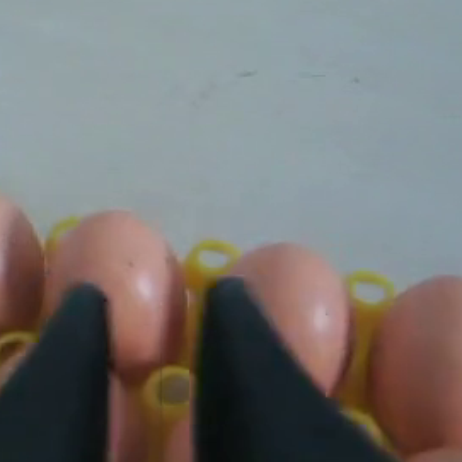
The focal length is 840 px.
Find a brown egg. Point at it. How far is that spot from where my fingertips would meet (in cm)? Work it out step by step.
Where the fingertips would meet: at (155, 338), depth ≈ 12.0 cm
Brown egg: at (452, 355), depth ≈ 22.2 cm
Ahead = object depth - fingertip depth = 22.2 - 12.0 = 10.2 cm
Right of the fingertips ≈ 7.8 cm
Down from the fingertips ≈ 3.1 cm
Straight-line distance = √(ahead² + right² + down²) = √(10.2² + 7.8² + 3.1²) = 13.2 cm
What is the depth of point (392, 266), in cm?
32.0
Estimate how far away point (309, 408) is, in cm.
8.4
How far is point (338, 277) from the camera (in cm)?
23.6
